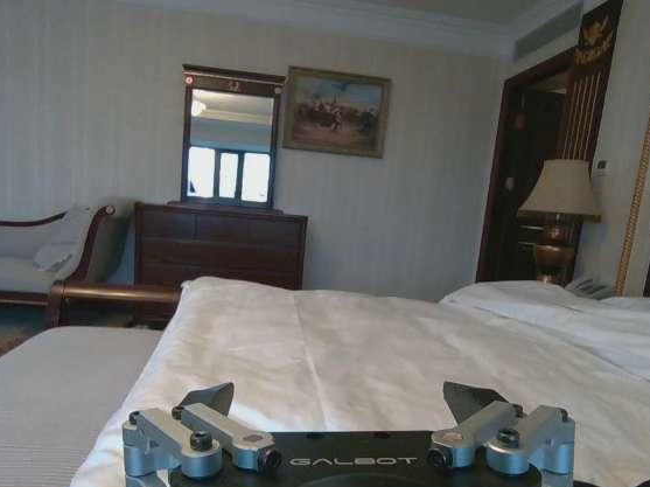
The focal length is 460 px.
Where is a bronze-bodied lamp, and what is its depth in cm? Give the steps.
Position in the image: (563, 197)
Endpoints: (535, 259), (587, 163)
Size in pixels = sqrt((587 - 535)^2 + (259 - 163)^2) = 109 px
Actual size: about 58.1 cm
Depth = focal length * actual size / size in pixels = 460 * 58.1 / 109 = 245.2 cm
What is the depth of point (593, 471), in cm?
61.8
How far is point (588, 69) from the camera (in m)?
2.735
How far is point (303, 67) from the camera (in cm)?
347.2
